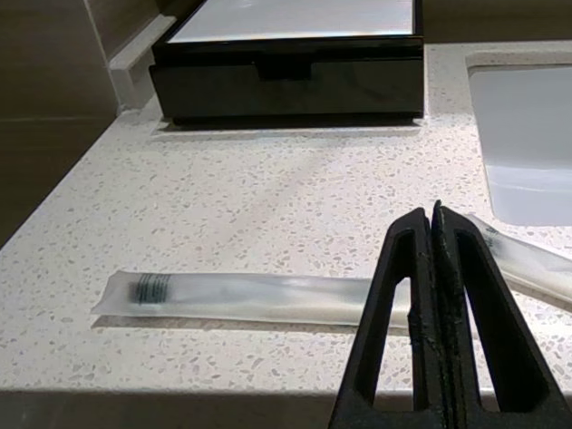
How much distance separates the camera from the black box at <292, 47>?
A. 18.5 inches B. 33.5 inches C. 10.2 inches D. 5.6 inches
A.

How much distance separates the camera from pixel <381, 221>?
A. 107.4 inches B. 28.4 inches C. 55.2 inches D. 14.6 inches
D.

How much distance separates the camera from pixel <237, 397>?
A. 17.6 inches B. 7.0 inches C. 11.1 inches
C.

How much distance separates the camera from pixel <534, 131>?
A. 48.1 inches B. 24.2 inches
B.

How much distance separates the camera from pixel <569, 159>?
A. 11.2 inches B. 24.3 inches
B.

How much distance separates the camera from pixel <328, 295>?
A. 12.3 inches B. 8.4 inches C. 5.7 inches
A.

